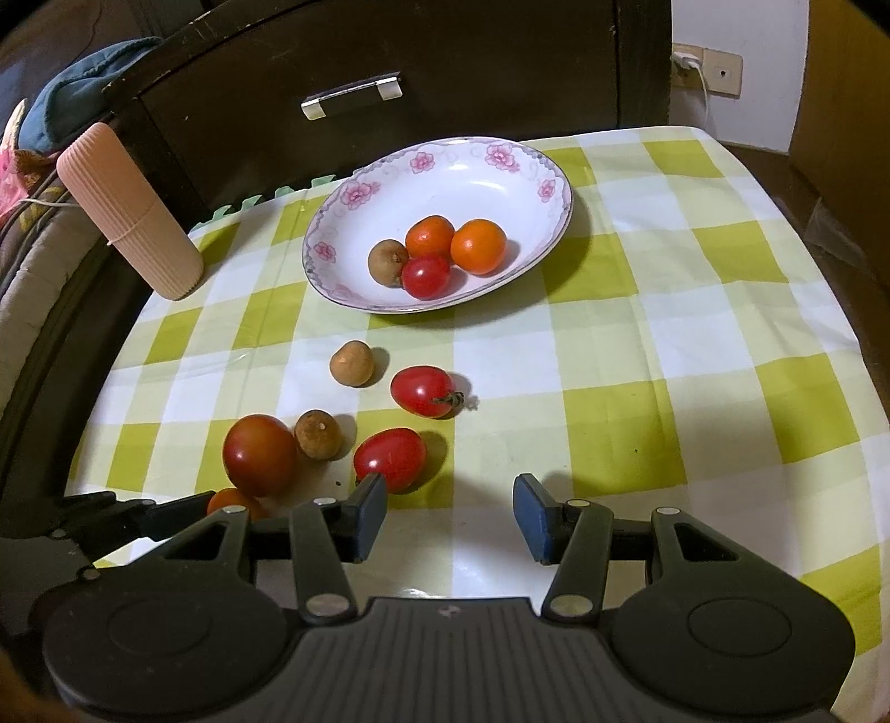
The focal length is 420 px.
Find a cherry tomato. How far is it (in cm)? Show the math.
Pixel: (389, 458)
Endpoints: (359, 445), (424, 470)
Apparent span = √((424 - 359)² + (470 - 445)²) = 70 px
Physical span ≈ 3.2 cm
Depth = focal length · physical span / apparent span = 420 · 3.2 / 70 = 19.2 cm
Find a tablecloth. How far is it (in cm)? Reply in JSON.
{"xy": [667, 362], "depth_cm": 19.8}
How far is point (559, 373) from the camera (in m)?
0.211
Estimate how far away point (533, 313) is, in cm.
23.2
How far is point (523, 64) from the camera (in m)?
0.257
